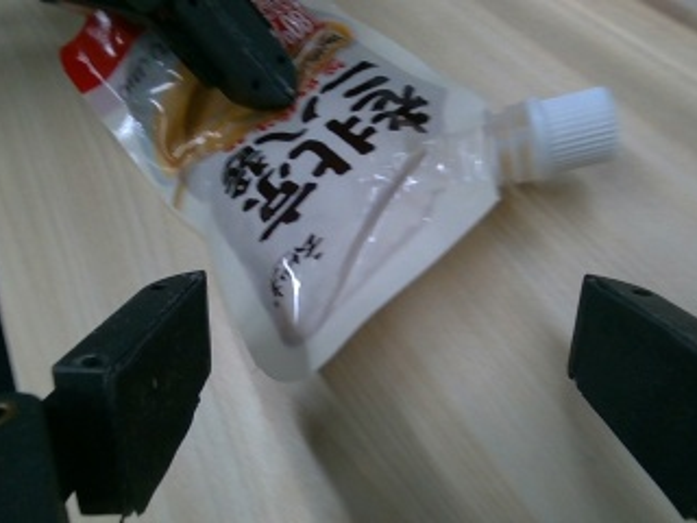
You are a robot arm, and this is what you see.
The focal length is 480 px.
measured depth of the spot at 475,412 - 11 cm
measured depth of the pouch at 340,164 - 12 cm
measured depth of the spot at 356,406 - 12 cm
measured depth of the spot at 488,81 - 15 cm
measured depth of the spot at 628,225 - 12 cm
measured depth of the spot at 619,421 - 8 cm
